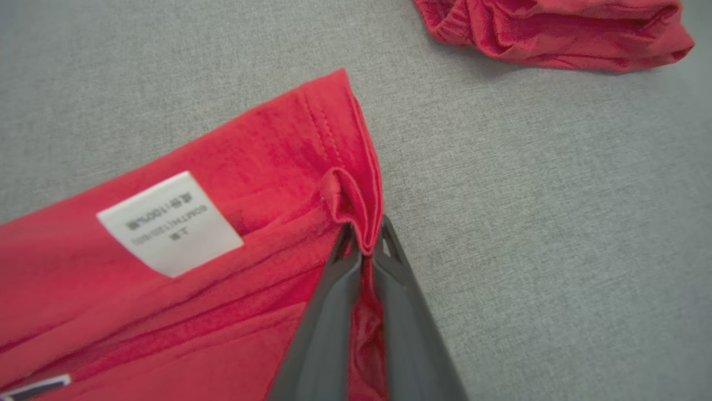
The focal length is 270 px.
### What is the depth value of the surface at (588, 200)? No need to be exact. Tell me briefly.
138 mm or so.

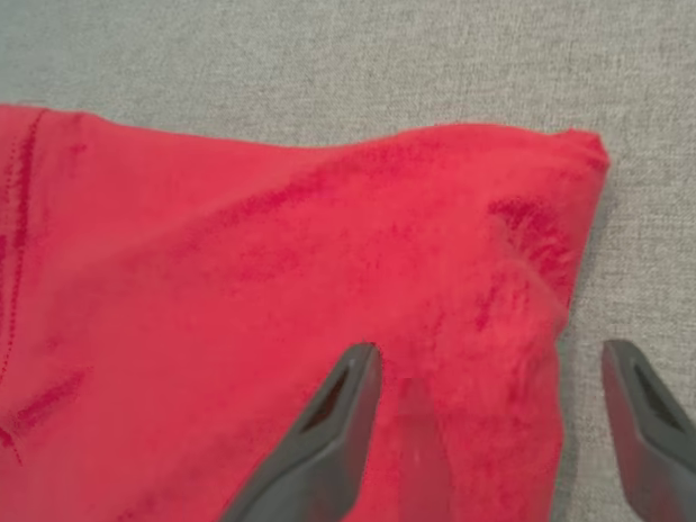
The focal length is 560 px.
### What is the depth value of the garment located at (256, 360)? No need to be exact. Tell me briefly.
171 mm or so.

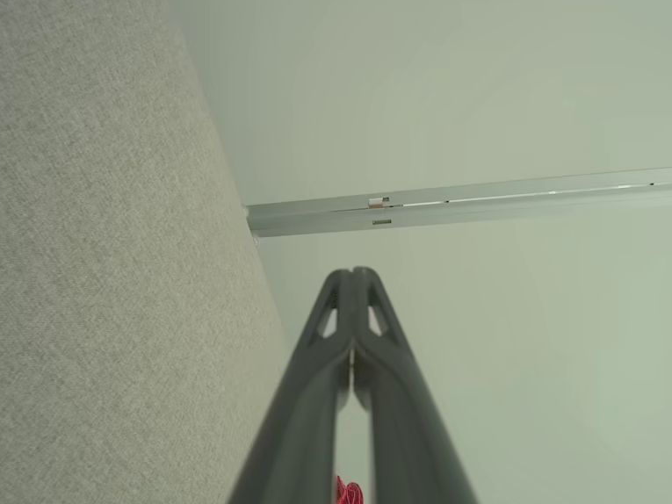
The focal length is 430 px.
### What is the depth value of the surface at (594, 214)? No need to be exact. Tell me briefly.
708 mm or so.

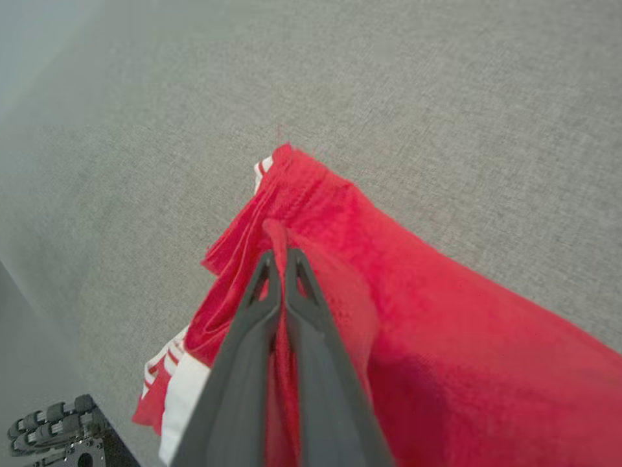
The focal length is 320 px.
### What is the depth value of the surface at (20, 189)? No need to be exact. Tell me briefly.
279 mm or so.

